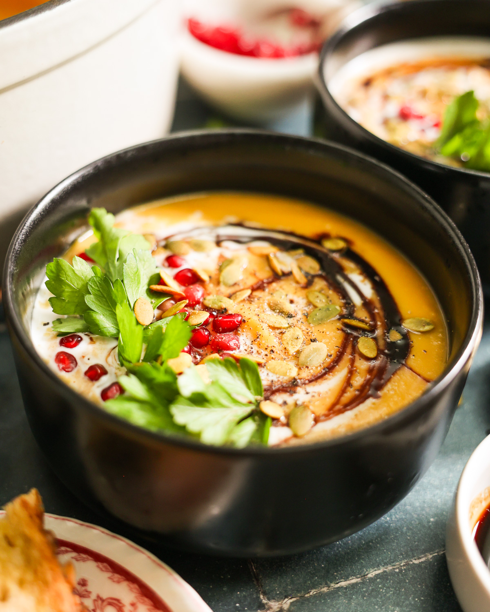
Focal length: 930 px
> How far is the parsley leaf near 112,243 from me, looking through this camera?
About 31.5 centimeters.
